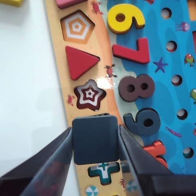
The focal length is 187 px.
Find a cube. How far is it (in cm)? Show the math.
Pixel: (95, 139)
Endpoints: (93, 116), (98, 163)
Apparent size = sqrt((98 - 93)^2 + (163 - 116)^2) = 47 px
True size: about 2.9 cm
Depth = focal length * true size / apparent size = 187 * 2.9 / 47 = 11.5 cm
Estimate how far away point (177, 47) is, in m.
0.214
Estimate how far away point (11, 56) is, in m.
0.201
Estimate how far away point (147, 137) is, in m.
0.216
